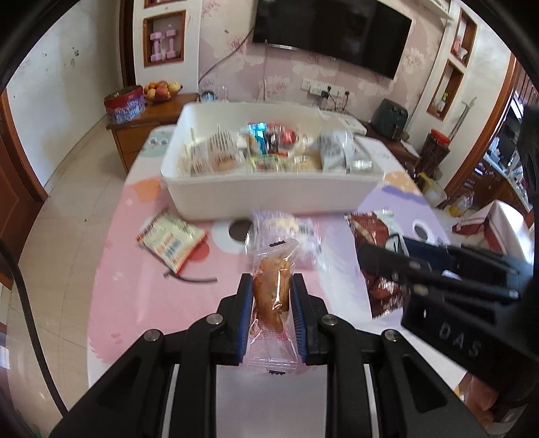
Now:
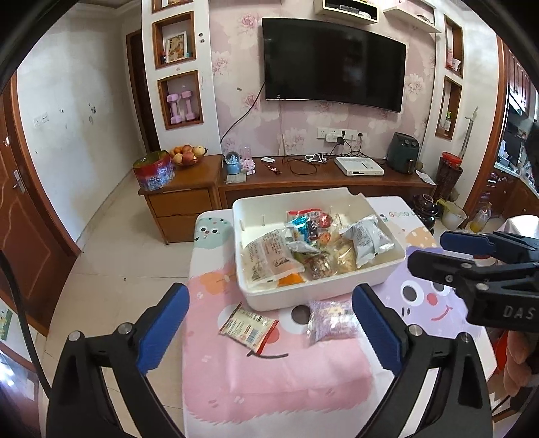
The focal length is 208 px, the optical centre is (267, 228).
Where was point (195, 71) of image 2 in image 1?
[184, 11]
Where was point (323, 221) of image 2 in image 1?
[287, 137]
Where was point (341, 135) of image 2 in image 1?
[326, 89]
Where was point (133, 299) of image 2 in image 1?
[91, 240]
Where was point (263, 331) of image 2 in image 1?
[188, 244]
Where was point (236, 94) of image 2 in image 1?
[222, 36]
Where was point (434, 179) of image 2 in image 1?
[419, 152]
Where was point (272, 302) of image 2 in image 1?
[204, 204]
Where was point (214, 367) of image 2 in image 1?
[124, 287]
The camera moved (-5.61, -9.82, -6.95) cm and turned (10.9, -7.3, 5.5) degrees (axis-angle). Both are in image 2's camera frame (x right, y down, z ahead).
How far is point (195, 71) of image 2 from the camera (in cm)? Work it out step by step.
In image 1: (184, 11)
Lens distortion: too large to triangulate
Estimated depth: about 96.3 cm
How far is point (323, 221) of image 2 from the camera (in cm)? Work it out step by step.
In image 1: (287, 137)
Lens distortion: too large to triangulate
Estimated depth: about 48.7 cm
